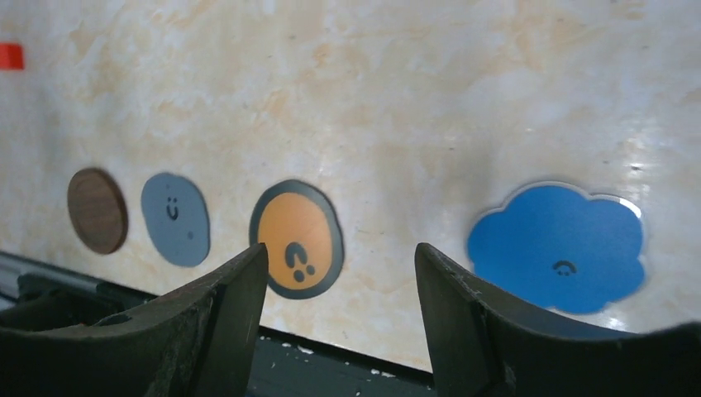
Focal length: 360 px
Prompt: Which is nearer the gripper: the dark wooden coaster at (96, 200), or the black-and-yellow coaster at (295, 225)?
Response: The black-and-yellow coaster

